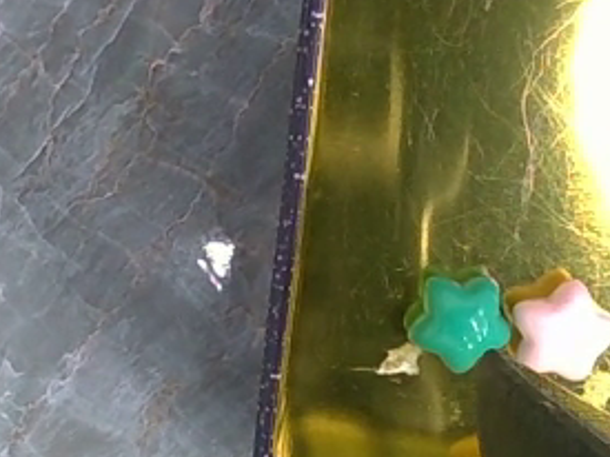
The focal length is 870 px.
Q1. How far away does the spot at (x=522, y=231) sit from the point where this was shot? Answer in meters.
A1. approx. 0.218 m

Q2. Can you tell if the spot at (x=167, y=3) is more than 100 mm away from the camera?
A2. yes

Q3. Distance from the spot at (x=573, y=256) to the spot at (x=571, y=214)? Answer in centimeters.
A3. approx. 1.0 cm

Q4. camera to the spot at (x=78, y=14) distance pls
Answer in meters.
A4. approx. 0.218 m

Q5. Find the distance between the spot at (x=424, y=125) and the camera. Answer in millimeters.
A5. approx. 216 mm

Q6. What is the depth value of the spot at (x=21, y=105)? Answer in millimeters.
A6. approx. 221 mm

